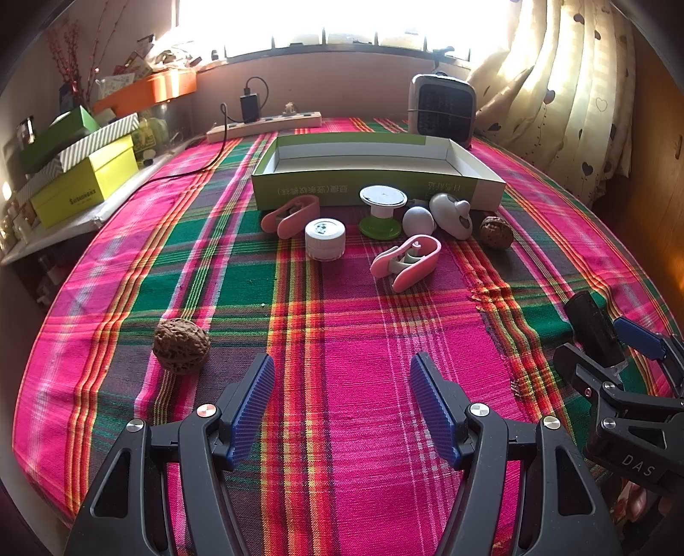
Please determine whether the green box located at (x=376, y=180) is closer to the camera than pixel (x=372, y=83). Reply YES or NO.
YES

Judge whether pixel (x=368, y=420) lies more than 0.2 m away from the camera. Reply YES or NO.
NO

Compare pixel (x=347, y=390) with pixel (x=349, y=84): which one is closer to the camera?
pixel (x=347, y=390)

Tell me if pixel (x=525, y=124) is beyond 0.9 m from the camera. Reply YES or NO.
NO

